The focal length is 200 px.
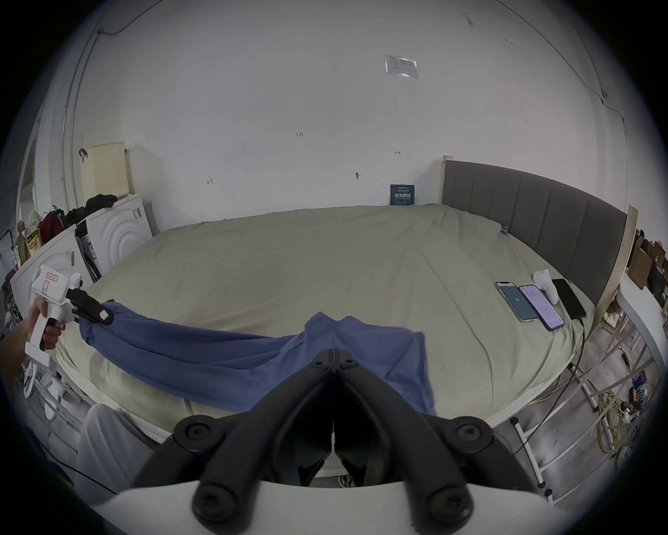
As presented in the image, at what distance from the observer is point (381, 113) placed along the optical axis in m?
0.978

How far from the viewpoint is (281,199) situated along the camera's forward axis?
1217mm

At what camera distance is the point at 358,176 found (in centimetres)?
118.0

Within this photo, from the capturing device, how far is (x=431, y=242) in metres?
0.623

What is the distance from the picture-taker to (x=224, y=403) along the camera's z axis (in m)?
0.207

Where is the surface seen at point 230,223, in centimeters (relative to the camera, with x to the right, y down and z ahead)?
(-58.7, -25.0, 100.6)

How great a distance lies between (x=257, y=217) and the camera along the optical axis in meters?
1.073

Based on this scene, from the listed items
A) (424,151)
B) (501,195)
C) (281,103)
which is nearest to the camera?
(501,195)

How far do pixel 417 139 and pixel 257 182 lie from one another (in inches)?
43.13

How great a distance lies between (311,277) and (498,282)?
19.94 inches

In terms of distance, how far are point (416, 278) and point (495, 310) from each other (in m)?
0.210

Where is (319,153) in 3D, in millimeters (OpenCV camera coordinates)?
(-90, -708, 1096)

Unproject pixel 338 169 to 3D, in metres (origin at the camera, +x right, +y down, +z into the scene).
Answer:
(0.029, -0.623, 1.150)

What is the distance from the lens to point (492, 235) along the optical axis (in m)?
0.619

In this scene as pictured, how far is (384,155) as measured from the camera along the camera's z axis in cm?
111.8

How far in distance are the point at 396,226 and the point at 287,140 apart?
862 millimetres

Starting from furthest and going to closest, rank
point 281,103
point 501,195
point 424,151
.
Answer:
point 424,151, point 281,103, point 501,195

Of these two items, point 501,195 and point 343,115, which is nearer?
point 501,195

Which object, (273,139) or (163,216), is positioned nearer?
(273,139)

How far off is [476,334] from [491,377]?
0.094 m

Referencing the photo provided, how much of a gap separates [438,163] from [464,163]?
0.970 ft

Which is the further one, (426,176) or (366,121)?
(426,176)

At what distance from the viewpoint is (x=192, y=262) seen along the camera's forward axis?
0.595 meters
